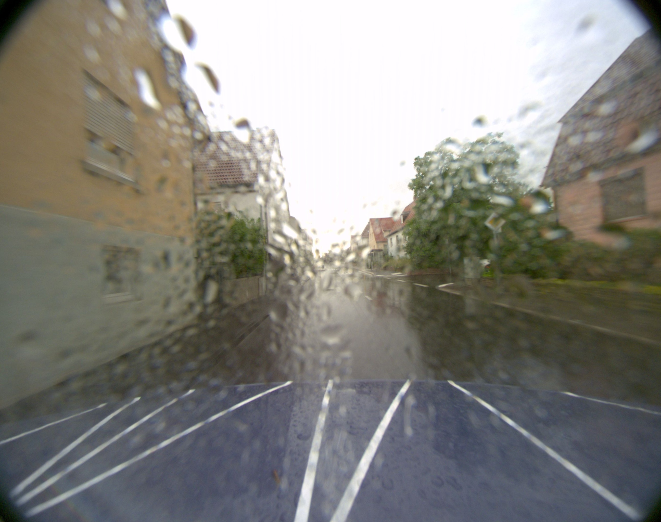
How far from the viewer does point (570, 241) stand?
768 cm

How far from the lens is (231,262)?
7.80 m

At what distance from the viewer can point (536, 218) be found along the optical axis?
65.9 feet

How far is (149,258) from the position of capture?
435 centimetres

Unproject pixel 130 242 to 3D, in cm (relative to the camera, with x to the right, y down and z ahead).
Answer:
(-344, -37, 396)

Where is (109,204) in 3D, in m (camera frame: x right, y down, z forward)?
(-3.49, -0.94, 3.64)

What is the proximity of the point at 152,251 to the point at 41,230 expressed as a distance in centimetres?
170

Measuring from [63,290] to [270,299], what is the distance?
305 inches

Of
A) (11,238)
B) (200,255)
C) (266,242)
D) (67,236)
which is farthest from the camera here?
(266,242)

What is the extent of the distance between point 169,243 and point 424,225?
1913cm

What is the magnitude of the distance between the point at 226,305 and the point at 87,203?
4.49 metres

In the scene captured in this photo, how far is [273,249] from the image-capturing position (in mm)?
13831

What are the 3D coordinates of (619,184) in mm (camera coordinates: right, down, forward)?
(8811, -2428, 7115)

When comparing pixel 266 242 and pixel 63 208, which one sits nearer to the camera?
pixel 63 208

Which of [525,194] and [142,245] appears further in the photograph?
[525,194]

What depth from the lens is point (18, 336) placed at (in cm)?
248

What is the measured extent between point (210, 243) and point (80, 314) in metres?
3.75

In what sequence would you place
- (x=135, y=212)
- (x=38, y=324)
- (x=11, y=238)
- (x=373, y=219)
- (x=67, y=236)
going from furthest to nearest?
1. (x=373, y=219)
2. (x=135, y=212)
3. (x=67, y=236)
4. (x=38, y=324)
5. (x=11, y=238)

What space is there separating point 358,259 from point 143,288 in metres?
53.2

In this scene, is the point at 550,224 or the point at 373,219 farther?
the point at 373,219

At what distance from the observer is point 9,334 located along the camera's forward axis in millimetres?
2407

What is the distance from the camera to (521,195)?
20.6 meters

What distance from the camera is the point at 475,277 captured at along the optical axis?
10445 millimetres
